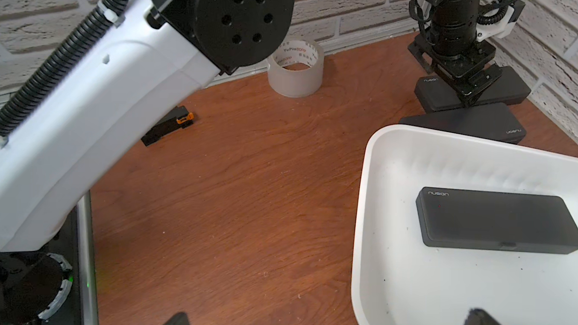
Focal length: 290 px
- Check whether the tape roll measures more than 17 cm from side to side.
- No.
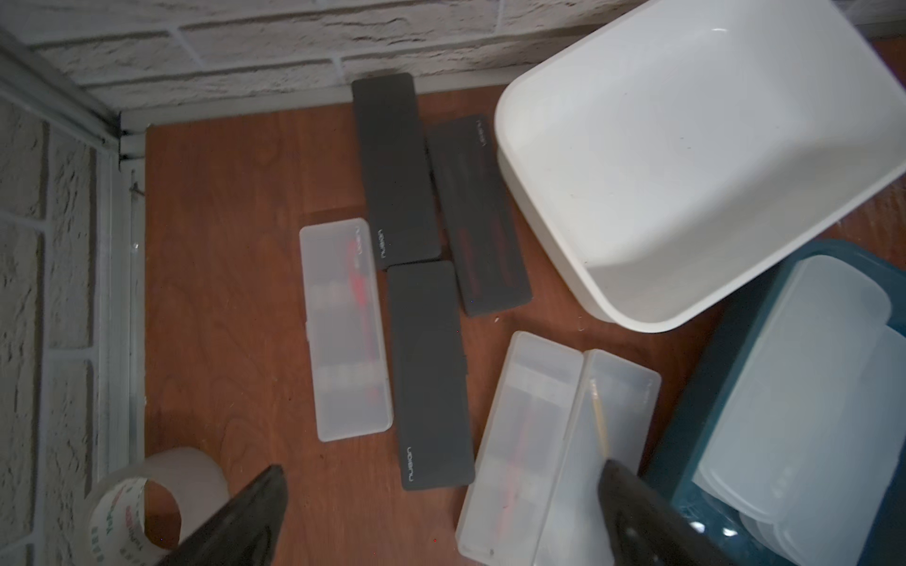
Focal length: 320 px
- Check whether the black case at column 426, row 338 measures more than 5 cm from side to side.
- Yes.
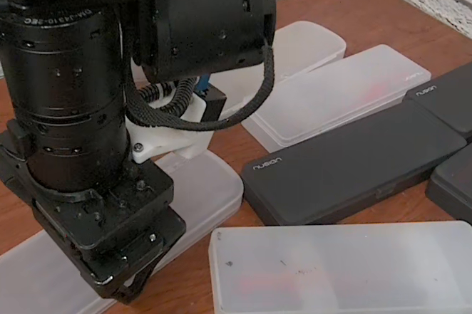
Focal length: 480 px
- Check whether the long black case at column 329, row 176 measures more than 13 cm from side to side.
- No.
